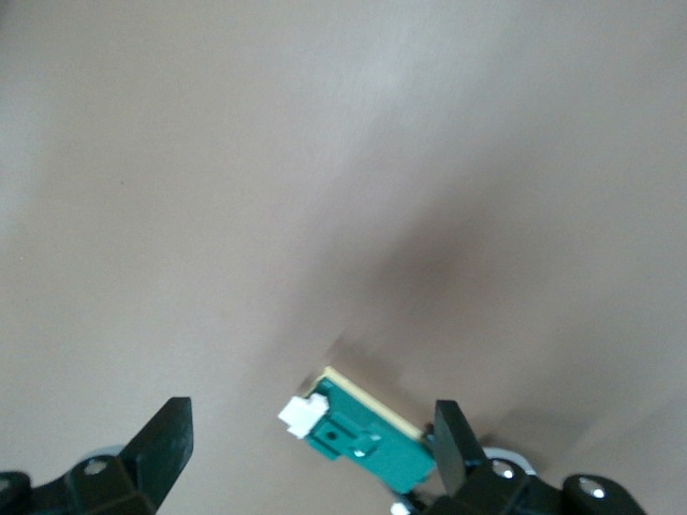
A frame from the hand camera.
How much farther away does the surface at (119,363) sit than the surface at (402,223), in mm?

68 mm

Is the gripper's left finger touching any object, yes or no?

No

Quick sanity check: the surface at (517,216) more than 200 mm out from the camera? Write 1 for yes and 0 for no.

1

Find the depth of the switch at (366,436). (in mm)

334 mm

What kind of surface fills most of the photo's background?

A plain, smooth greyish-beige surface

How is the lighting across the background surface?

The lighting is soft and uneven, with a blurry dark shadow and some paler patches.

